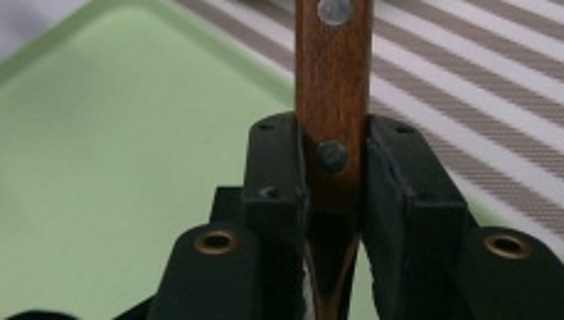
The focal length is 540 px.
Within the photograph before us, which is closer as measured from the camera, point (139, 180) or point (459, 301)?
point (459, 301)

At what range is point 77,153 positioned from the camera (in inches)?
10.87

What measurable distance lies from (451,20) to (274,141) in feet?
0.713

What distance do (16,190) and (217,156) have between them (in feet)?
0.351

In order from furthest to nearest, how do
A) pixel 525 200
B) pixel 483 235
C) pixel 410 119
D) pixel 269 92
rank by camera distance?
pixel 269 92 > pixel 410 119 > pixel 525 200 > pixel 483 235

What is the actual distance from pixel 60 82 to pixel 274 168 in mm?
269

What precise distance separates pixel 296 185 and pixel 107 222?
193 millimetres

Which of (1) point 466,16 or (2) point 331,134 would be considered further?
(1) point 466,16

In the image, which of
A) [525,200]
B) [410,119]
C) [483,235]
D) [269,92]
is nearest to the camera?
[483,235]

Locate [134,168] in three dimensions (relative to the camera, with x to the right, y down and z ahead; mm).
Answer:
(-72, 4, 262)

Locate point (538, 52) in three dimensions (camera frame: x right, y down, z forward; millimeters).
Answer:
(122, -51, 251)

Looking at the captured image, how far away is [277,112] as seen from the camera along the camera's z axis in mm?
262

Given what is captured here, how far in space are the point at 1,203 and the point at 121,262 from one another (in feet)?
0.272

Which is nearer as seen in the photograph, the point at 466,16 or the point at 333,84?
the point at 333,84

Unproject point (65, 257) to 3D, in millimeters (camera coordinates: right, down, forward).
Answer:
(-97, 43, 243)

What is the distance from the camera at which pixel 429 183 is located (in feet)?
0.247

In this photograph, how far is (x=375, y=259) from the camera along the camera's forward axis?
87mm

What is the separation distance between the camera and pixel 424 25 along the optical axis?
27.7 cm

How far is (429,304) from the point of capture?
7.6 centimetres

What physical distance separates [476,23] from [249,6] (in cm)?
12.9

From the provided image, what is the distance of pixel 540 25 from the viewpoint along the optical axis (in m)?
0.261

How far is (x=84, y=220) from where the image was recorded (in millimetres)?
252

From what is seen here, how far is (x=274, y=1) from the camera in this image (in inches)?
12.36
